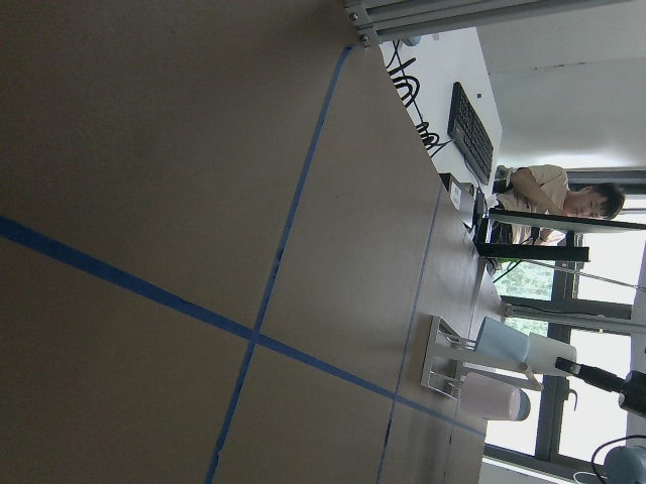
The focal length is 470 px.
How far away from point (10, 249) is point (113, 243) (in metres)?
0.06

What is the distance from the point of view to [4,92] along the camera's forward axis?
244 mm

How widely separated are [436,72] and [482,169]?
473 millimetres

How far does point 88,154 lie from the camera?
286 mm

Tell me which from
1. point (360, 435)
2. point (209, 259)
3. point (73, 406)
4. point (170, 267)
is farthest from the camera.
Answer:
point (360, 435)

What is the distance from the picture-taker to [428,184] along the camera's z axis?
81.3cm

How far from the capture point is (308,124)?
486 mm

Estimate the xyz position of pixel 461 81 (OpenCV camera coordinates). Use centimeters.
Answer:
(38.1, -45.1, 129.3)

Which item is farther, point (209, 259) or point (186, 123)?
point (209, 259)

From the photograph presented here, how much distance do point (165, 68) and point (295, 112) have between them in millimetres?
159

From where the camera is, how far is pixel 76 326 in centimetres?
28.7

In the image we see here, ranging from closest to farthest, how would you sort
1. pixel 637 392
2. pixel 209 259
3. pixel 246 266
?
pixel 209 259 < pixel 246 266 < pixel 637 392

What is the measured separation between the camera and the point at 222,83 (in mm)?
378

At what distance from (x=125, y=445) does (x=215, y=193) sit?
19.5 centimetres

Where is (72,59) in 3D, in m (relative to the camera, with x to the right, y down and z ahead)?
(-0.147, -0.108, 0.274)

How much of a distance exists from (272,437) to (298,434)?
0.05 m

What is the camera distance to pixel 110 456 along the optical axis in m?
0.31

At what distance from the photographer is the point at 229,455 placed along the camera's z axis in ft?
1.36

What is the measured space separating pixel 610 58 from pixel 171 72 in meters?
2.33

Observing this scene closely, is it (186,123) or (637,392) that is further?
(637,392)

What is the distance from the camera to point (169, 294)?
0.35 metres

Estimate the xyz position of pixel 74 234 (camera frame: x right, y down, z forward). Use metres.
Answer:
(-0.150, -0.006, 0.282)

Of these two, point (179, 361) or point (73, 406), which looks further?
point (179, 361)
